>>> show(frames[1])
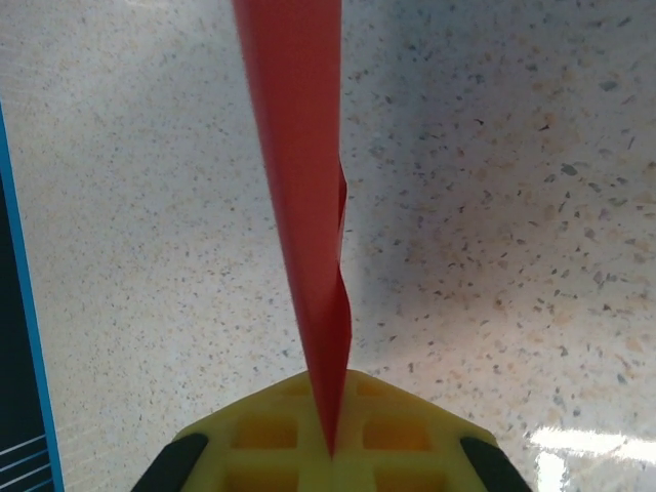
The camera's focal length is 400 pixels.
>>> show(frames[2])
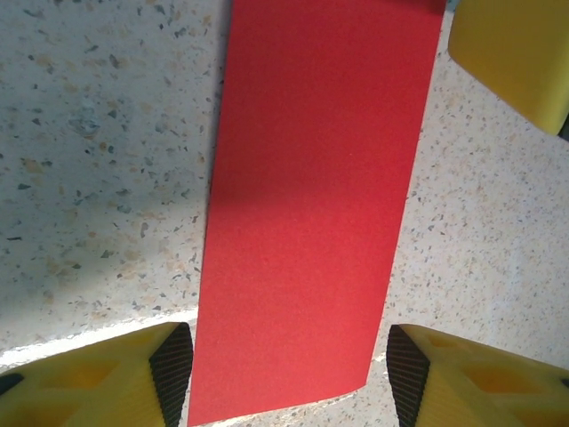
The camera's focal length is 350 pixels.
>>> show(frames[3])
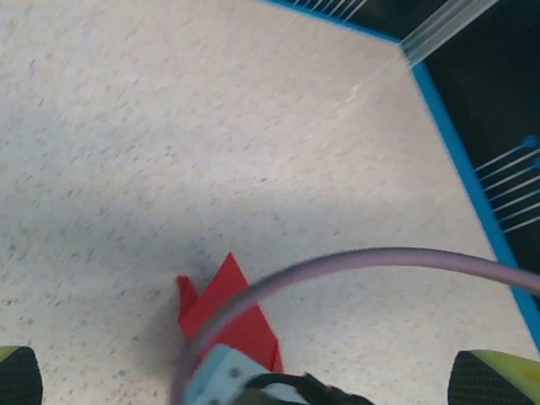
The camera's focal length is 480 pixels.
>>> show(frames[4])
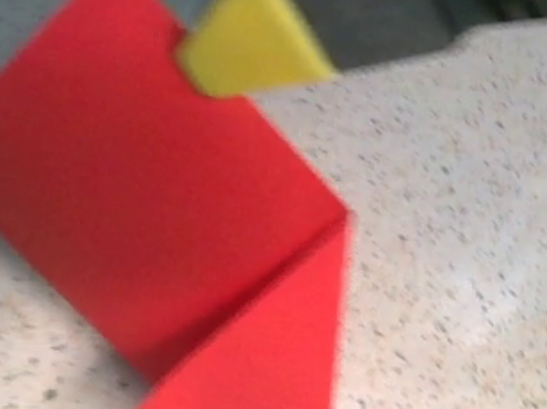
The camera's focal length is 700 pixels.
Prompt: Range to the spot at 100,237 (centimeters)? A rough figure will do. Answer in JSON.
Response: {"answer_cm": 20}

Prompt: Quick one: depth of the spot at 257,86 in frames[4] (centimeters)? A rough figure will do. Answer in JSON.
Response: {"answer_cm": 18}

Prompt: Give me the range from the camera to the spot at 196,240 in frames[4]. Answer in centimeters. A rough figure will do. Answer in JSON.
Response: {"answer_cm": 20}

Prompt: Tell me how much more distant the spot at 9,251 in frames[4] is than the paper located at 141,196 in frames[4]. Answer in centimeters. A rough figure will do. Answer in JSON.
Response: {"answer_cm": 4}

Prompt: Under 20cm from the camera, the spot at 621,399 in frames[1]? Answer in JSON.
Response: {"answer": true}

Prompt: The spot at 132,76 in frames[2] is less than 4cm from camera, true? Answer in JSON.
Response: {"answer": false}

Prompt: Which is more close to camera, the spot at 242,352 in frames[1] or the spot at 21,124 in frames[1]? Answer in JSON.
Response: {"answer": "spot at 242,352 in frames[1]"}

